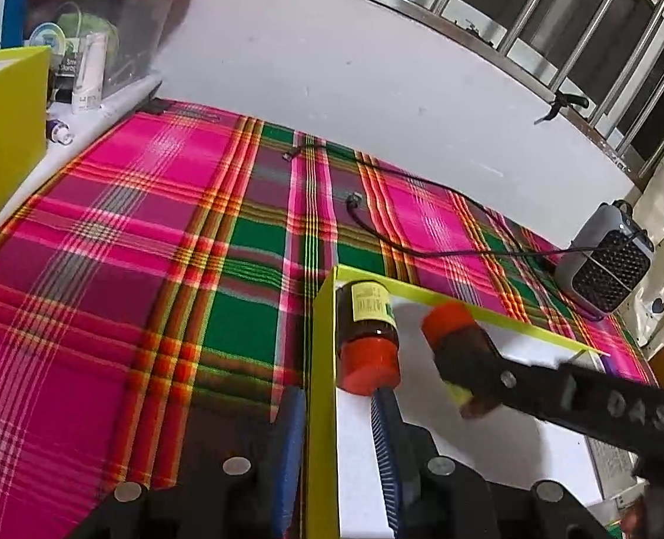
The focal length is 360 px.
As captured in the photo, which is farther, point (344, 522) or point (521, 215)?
point (521, 215)

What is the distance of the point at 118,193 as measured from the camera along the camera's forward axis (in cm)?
22.1

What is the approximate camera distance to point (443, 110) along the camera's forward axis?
1.850 feet

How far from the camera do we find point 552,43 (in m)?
0.545

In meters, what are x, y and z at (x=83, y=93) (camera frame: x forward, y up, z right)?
(0.279, 0.191, -0.258)

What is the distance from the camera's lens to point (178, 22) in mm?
421

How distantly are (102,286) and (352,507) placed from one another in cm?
16.4

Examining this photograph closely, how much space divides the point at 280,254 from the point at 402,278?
0.305ft

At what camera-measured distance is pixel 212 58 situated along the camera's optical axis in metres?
0.474

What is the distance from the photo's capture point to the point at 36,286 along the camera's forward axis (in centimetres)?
14.4

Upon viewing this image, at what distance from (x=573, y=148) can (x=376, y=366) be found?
2.415 ft

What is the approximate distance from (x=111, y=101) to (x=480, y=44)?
555 mm

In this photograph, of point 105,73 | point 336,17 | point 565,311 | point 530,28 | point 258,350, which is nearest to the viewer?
point 258,350

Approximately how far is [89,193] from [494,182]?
2.237 feet

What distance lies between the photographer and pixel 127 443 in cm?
11.6

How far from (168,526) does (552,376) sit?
0.387ft

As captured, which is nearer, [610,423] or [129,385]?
[610,423]

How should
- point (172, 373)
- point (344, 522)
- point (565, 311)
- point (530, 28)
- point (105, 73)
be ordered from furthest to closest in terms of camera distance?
1. point (530, 28)
2. point (565, 311)
3. point (105, 73)
4. point (172, 373)
5. point (344, 522)

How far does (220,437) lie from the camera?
136 millimetres

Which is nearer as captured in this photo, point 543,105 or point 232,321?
point 232,321

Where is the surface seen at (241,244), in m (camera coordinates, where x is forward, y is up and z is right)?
(0.229, 0.017, -0.059)

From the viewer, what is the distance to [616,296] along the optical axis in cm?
35.7

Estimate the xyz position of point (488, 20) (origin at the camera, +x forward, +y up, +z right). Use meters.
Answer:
(0.502, 0.466, 0.280)
